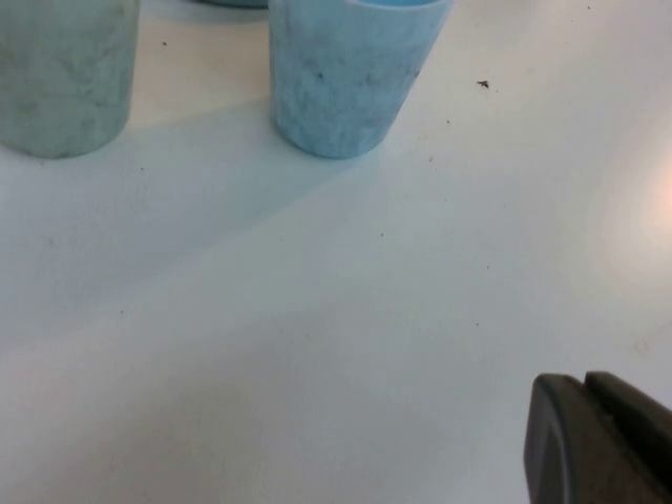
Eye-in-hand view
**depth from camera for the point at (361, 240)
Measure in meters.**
0.269

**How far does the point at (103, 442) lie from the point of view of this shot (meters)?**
0.197

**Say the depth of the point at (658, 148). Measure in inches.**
14.0

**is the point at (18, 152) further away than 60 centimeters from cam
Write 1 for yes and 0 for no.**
0

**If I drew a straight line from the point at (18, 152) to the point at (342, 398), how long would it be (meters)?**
0.172

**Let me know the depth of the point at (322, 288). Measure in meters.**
0.249

